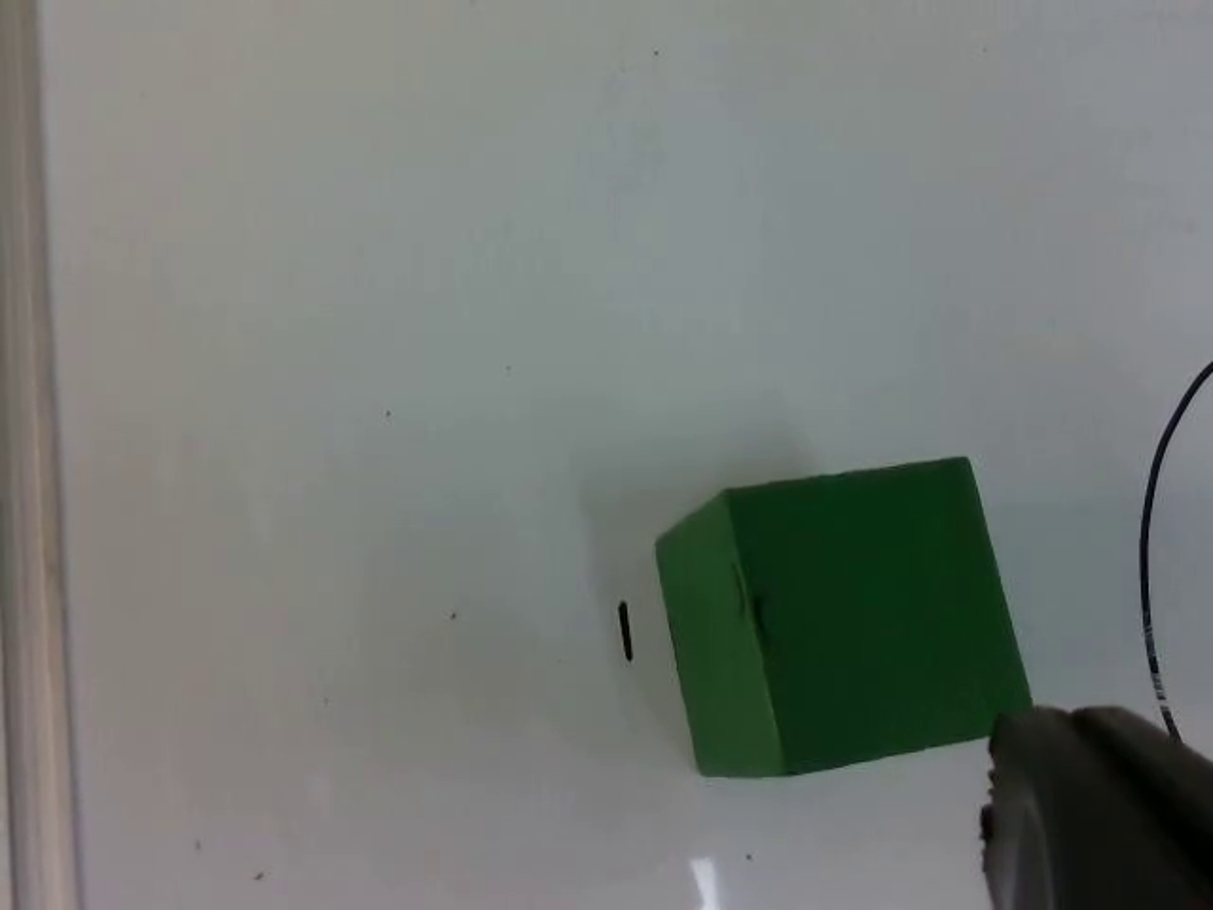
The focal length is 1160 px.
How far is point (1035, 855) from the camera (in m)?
0.099
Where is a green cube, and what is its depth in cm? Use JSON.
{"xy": [840, 624], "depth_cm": 19.9}
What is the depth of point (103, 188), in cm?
24.1
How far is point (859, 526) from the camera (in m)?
0.205
